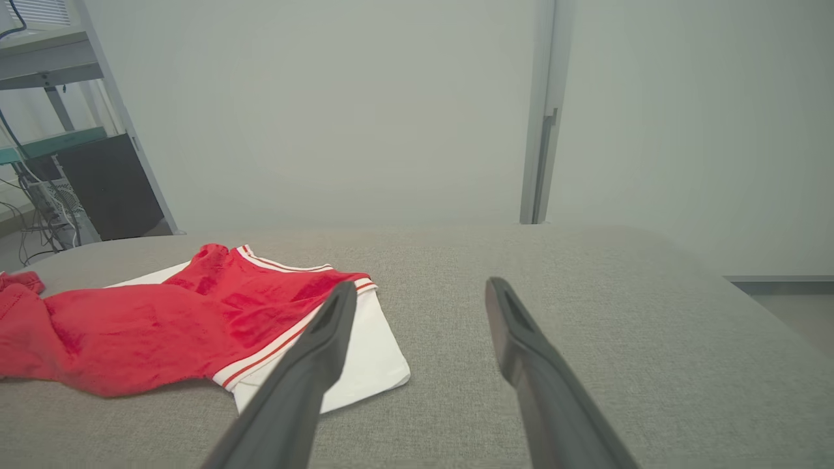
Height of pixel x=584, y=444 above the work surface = 0.143 meters
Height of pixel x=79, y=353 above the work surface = 0.023 meters
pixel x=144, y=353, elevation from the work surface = 0.018 meters
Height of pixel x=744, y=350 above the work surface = 0.000 meters
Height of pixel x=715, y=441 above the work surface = 0.000 meters
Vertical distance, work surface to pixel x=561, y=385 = 0.143 meters
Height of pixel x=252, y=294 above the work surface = 0.016 meters
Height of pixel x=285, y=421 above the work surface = 0.146 meters
